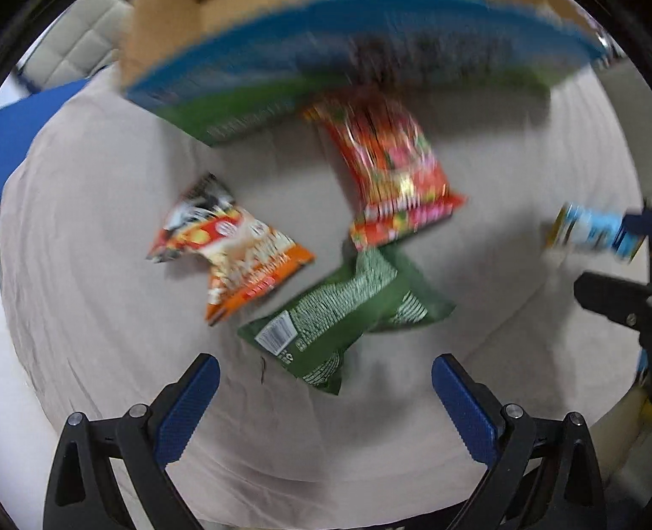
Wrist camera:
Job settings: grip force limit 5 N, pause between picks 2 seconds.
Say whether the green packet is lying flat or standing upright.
Lying flat
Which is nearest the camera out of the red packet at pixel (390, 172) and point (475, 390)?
point (475, 390)
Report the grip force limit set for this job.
The grip force limit is 5 N.
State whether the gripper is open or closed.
Open
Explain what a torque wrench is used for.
A torque wrench is used to tighten a bolt or nut to a specific torque.
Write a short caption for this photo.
Snack packets on a cloth-covered round surface
